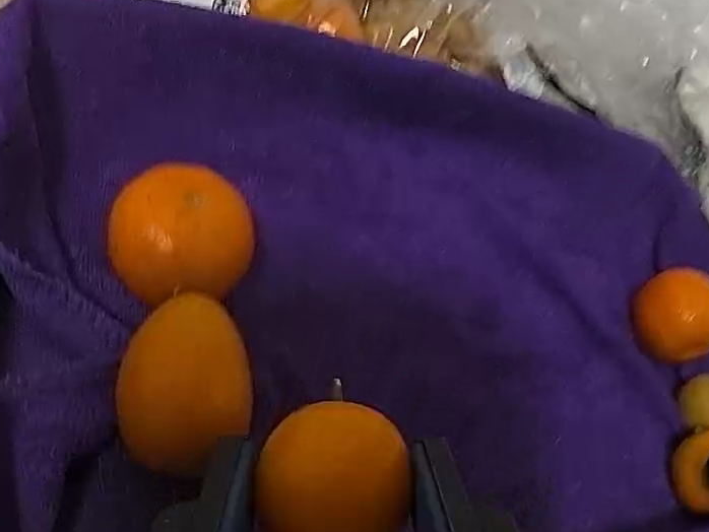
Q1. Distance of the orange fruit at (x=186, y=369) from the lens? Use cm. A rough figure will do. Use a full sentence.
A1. Seen from the camera, the orange fruit at (x=186, y=369) lies at a depth of 13 centimetres.

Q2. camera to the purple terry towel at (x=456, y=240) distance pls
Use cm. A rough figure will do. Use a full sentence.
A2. The purple terry towel at (x=456, y=240) appears at a camera distance of 24 centimetres.

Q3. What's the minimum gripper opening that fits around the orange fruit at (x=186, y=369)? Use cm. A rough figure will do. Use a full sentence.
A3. The true width of the orange fruit at (x=186, y=369) is 3 centimetres.

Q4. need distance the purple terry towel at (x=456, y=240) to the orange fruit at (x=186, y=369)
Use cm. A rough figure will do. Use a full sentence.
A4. The orange fruit at (x=186, y=369) lies at a distance from the purple terry towel at (x=456, y=240) of about 14 centimetres.

